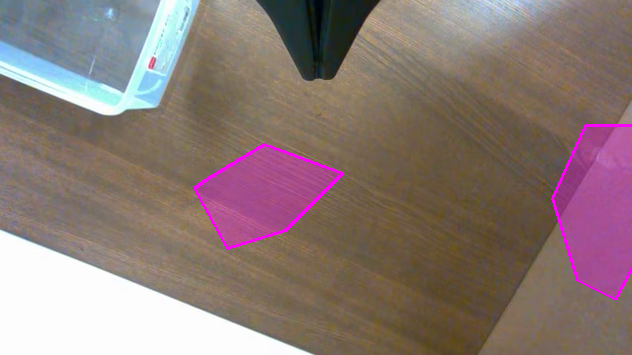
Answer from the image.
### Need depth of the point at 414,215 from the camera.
0.436 metres.

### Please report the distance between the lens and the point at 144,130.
0.392 metres.

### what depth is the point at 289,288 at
0.441 metres.

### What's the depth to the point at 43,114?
0.381 metres.

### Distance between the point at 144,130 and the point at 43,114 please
0.118 metres.

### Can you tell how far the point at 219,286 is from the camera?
0.433 metres.

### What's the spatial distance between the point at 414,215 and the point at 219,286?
0.281 metres.

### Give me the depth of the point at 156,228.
0.413 metres.

